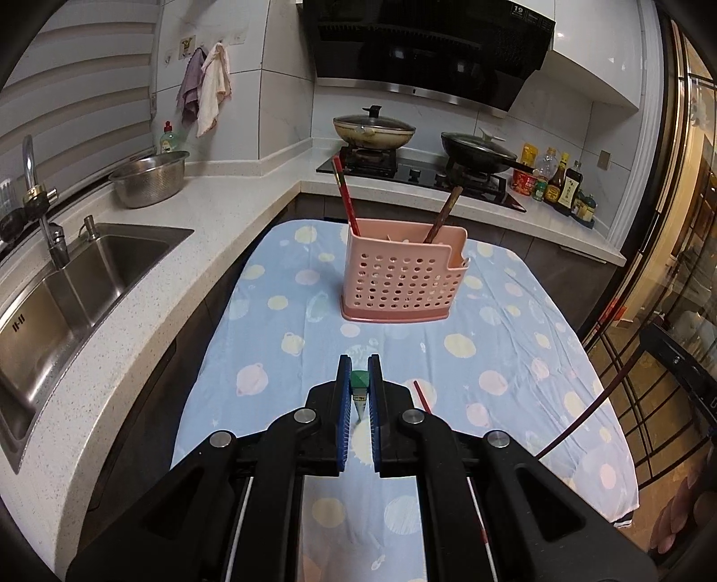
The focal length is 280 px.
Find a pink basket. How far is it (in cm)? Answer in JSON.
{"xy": [397, 280], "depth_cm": 38.2}
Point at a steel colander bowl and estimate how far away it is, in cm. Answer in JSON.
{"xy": [143, 182], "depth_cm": 52.9}
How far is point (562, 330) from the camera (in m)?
0.46
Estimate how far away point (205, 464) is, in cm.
5.0
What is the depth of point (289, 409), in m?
0.30
